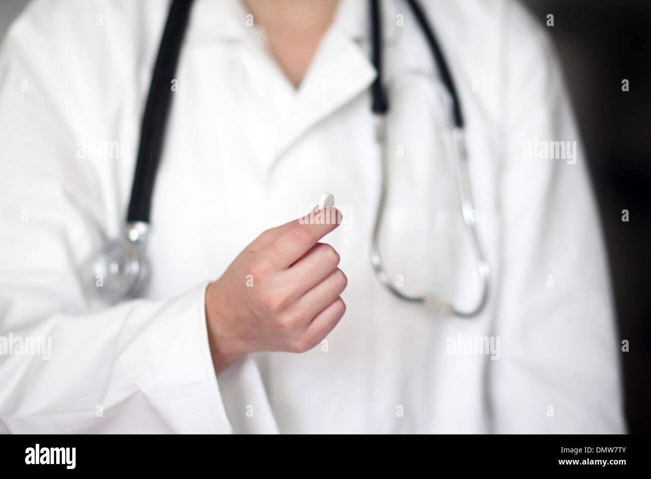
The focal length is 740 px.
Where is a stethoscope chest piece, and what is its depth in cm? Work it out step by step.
Position in the image: (117, 267)
Endpoints: (94, 298), (146, 223)
Span in the image = sqrt((146 - 94)^2 + (298 - 223)^2) = 91 px
True span: about 6.3 cm
Distance = focal length * true span / span in the image = 740 * 6.3 / 91 = 51.2 cm
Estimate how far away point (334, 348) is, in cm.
54.2
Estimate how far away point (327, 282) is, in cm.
43.2
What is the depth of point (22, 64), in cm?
54.1
